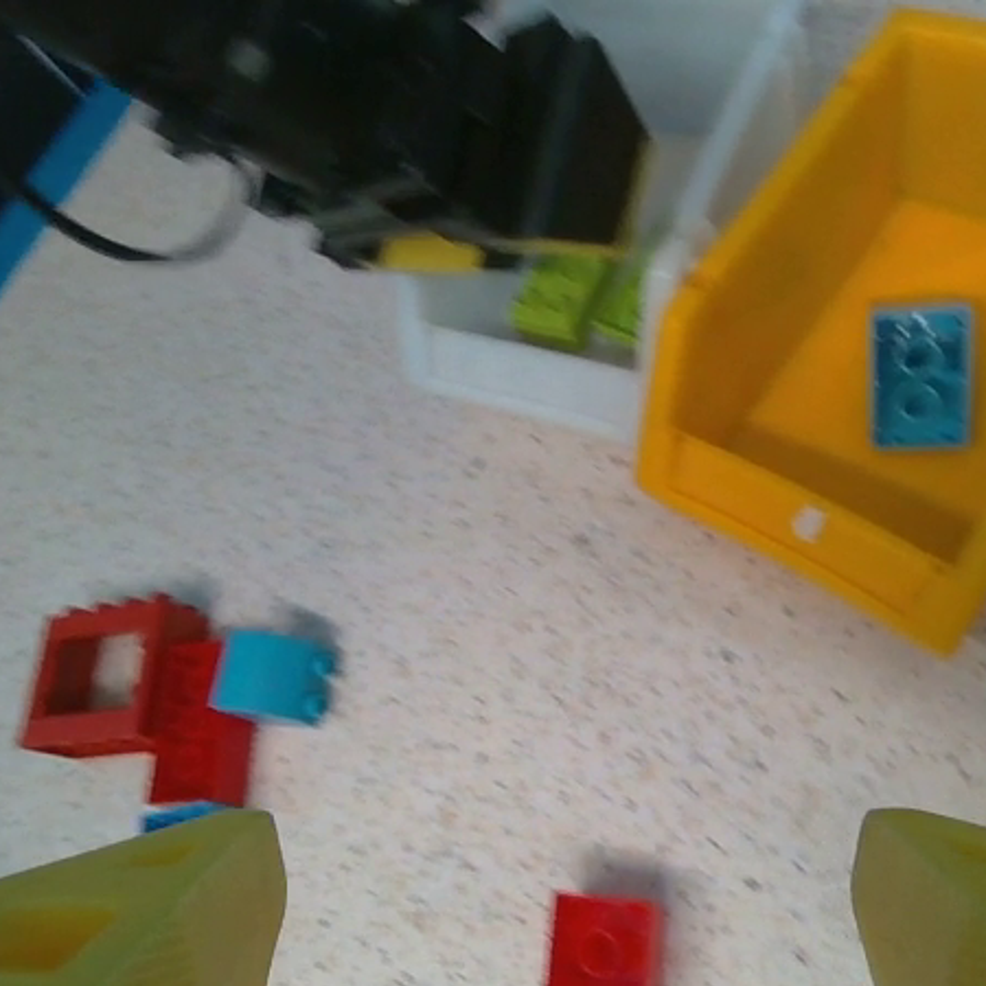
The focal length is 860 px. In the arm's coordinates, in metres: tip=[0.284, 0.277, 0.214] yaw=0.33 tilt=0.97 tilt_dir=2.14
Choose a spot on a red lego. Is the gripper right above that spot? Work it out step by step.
Red lego: pixel (605, 941)
Going straight down, the gripper lands at: (776, 926)
Gap right in the image ≈ -0.048 m
Gap up in the image ≈ -0.005 m
Image right, in the arm's axes = (cos(yaw), sin(yaw)) = (cos(0.33), sin(0.33)) = (0.946, 0.324)
Image up, in the arm's axes = (-sin(yaw), cos(yaw)) = (-0.324, 0.946)
Move = gap right × image right + gap up × image up = -0.048 × (0.946, 0.324) + (-0.005) × (-0.324, 0.946) = (-0.044, -0.020) m
Target = tip + move = (0.284, 0.277) + (-0.044, -0.020) = (0.240, 0.257) m
Length of the move = √((-0.044)² + (-0.020)²) = 0.048 m
Lined up (within 0.02 m)? 0.048 ≥ 0.02, so no
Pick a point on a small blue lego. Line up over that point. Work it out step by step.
Small blue lego: pixel (923, 340)
Going straight down, the gripper lands at: (776, 926)
Gap right in the image ≈ 0.074 m
Gap up in the image ≈ 0.176 m
Image right, in the arm's axes = (cos(yaw), sin(yaw)) = (cos(0.33), sin(0.33)) = (0.946, 0.324)
Image up, in the arm's axes = (-sin(yaw), cos(yaw)) = (-0.324, 0.946)
Move = gap right × image right + gap up × image up = 0.074 × (0.946, 0.324) + 0.176 × (-0.324, 0.946) = (0.013, 0.190) m
Target = tip + move = (0.284, 0.277) + (0.013, 0.190) = (0.297, 0.467) m
Length of the move = √(0.013² + 0.190²) = 0.190 m
Already lined up (within 0.02 m)? 0.190 ≥ 0.02, so no
